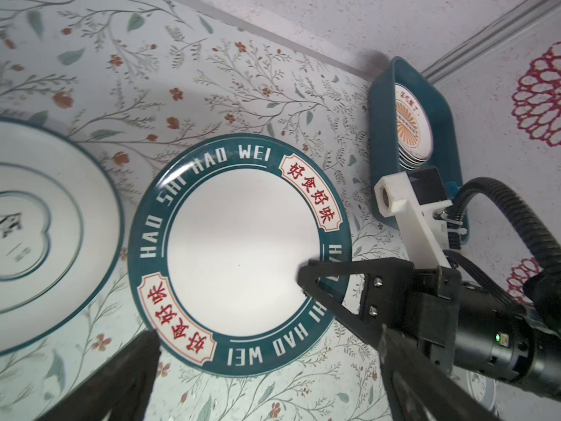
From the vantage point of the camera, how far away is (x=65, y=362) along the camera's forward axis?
193mm

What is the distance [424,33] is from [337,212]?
555mm

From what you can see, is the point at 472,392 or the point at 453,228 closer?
the point at 453,228

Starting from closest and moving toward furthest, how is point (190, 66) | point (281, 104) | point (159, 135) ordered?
point (159, 135) < point (190, 66) < point (281, 104)

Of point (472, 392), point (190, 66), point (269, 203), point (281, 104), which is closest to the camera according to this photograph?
point (269, 203)

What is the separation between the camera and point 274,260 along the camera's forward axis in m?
0.212

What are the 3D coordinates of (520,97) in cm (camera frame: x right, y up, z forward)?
(51.7, 22.9, 53.6)

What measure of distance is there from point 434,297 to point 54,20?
16.85 inches

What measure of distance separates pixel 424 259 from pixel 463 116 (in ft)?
2.003

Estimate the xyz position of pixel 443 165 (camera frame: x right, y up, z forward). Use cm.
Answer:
(39.1, 10.2, 58.6)

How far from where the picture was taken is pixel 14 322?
0.175 meters

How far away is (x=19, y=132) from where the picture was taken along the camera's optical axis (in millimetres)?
193

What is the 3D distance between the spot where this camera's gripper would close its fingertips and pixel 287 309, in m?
0.122

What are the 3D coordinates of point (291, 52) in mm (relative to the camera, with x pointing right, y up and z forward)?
(18, 274, 435)

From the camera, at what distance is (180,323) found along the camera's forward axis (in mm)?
174

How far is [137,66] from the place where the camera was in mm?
277

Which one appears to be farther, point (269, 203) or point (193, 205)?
point (269, 203)

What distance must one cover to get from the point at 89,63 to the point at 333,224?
310mm

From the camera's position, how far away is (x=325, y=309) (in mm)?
211

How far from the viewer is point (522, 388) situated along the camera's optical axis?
16.7 centimetres

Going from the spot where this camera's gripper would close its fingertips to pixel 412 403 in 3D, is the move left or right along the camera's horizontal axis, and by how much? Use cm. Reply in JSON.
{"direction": "right", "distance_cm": 4.9}

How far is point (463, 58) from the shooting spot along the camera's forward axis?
0.591m

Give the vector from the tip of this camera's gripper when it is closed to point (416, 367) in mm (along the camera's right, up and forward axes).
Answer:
(48, 5, -20)

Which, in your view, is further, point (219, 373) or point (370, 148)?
point (370, 148)

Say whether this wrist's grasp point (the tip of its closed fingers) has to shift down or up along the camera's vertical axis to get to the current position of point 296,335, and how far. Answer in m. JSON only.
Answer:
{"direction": "down", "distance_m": 0.051}

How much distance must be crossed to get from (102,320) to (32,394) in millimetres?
64

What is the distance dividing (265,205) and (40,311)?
0.204m
